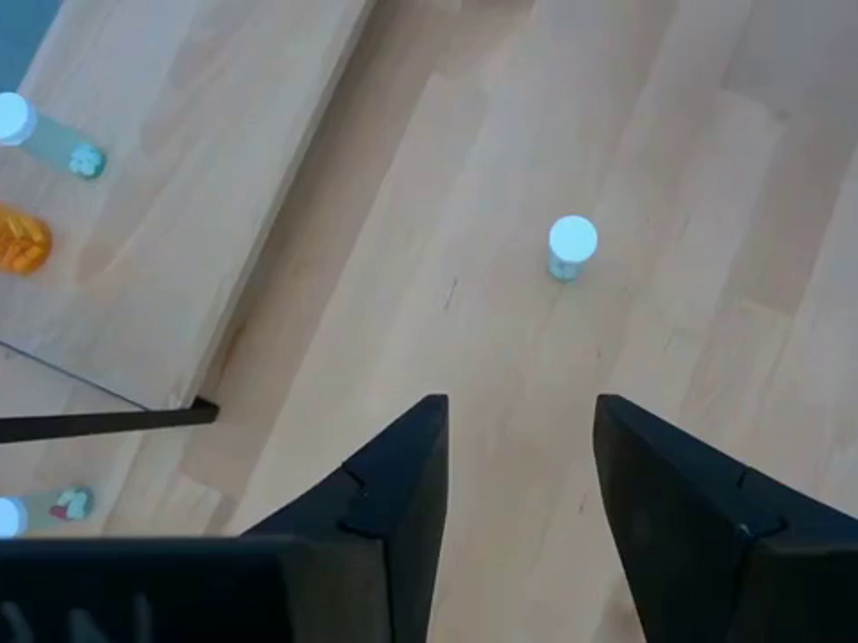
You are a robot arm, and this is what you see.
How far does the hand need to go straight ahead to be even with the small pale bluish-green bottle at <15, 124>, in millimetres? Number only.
227
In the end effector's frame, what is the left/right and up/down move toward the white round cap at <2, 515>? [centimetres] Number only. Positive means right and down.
[-27.3, 15.4]
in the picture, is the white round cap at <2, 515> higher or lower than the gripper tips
lower
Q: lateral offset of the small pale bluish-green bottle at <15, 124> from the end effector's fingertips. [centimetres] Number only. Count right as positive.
-25.2
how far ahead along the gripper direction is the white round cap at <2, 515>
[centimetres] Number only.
17.0
